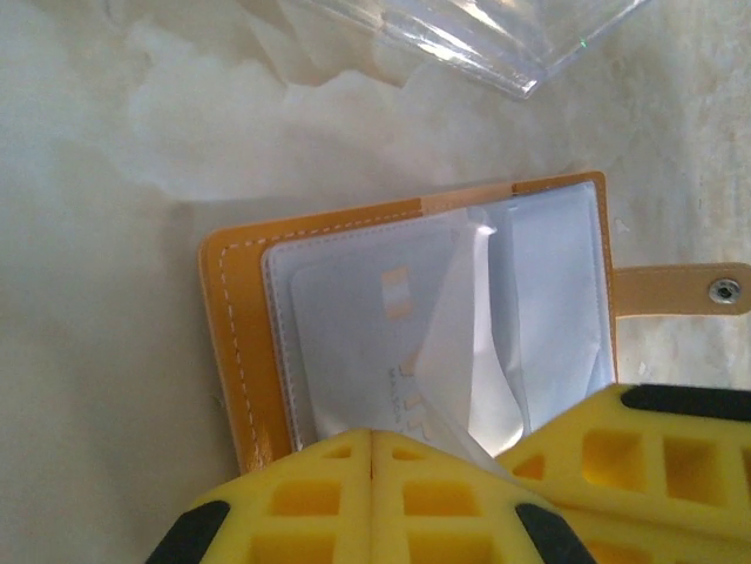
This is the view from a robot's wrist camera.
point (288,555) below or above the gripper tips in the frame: below
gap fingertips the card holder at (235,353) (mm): 34
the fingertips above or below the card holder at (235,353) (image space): below
